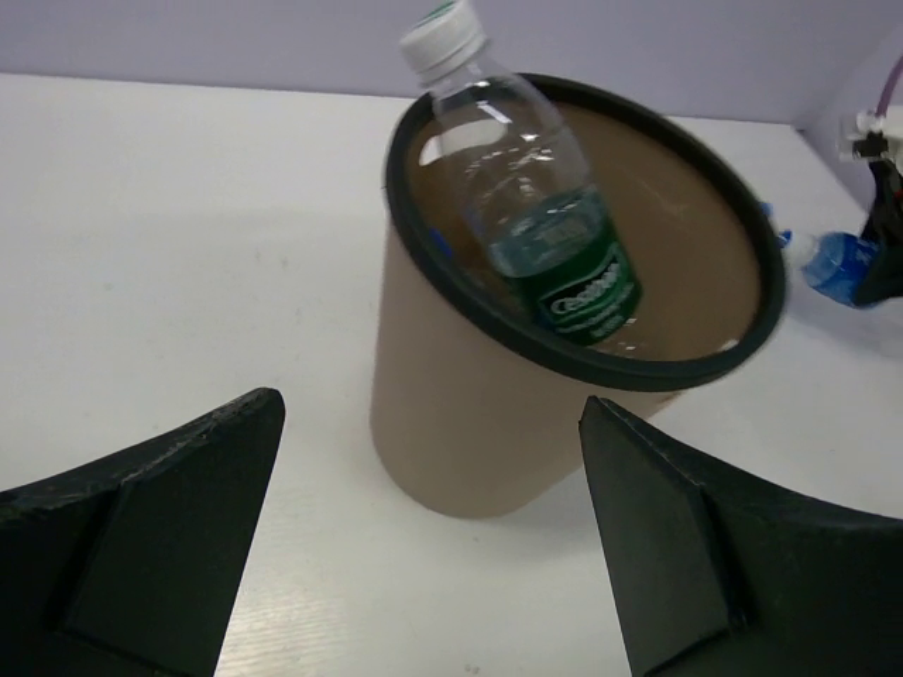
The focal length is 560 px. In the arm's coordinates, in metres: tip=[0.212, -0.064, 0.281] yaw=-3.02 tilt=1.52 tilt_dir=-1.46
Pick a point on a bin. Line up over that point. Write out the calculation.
Bin: pixel (481, 394)
Where the gripper would land: (346, 606)
Error right in the picture ≈ 0.037 m
Error up in the picture ≈ 0.054 m
Picture right, in the arm's axes = (cos(yaw), sin(yaw)) = (cos(-3.02), sin(-3.02)) = (-0.993, -0.121)
Picture up, in the arm's axes = (-sin(yaw), cos(yaw)) = (0.121, -0.993)
Move = error right * picture right + error up * picture up = 0.037 * (-0.993, -0.121) + 0.054 * (0.121, -0.993) = (-0.030, -0.058) m
Target = tip + move = (0.212, -0.064) + (-0.030, -0.058) = (0.182, -0.122) m
Distance to move = sqrt((-0.030)^2 + (-0.058)^2) = 0.065 m
Lined up to begin with (within 0.02 m)? 0.065 >= 0.02, so no
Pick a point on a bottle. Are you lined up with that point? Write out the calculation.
Bottle: pixel (531, 203)
Where the gripper would land: (346, 606)
Error right in the picture ≈ 0.046 m
Error up in the picture ≈ 0.120 m
Picture right, in the arm's axes = (cos(yaw), sin(yaw)) = (cos(-3.02), sin(-3.02)) = (-0.993, -0.121)
Picture up, in the arm's axes = (-sin(yaw), cos(yaw)) = (0.121, -0.993)
Move = error right * picture right + error up * picture up = 0.046 * (-0.993, -0.121) + 0.120 * (0.121, -0.993) = (-0.031, -0.125) m
Target = tip + move = (0.212, -0.064) + (-0.031, -0.125) = (0.181, -0.189) m
Distance to move = sqrt((-0.031)^2 + (-0.125)^2) = 0.129 m
Lined up (within 0.02 m)? 0.129 >= 0.02, so no
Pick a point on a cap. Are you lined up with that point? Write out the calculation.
Cap: pixel (446, 38)
Where the gripper would land: (346, 606)
Error right in the picture ≈ -0.004 m
Error up in the picture ≈ 0.145 m
Picture right, in the arm's axes = (cos(yaw), sin(yaw)) = (cos(-3.02), sin(-3.02)) = (-0.993, -0.121)
Picture up, in the arm's axes = (-sin(yaw), cos(yaw)) = (0.121, -0.993)
Move = error right * picture right + error up * picture up = -0.004 * (-0.993, -0.121) + 0.145 * (0.121, -0.993) = (0.022, -0.144) m
Target = tip + move = (0.212, -0.064) + (0.022, -0.144) = (0.234, -0.208) m
Distance to move = sqrt(0.022^2 + (-0.144)^2) = 0.146 m
Lined up (within 0.02 m)? 0.146 >= 0.02, so no
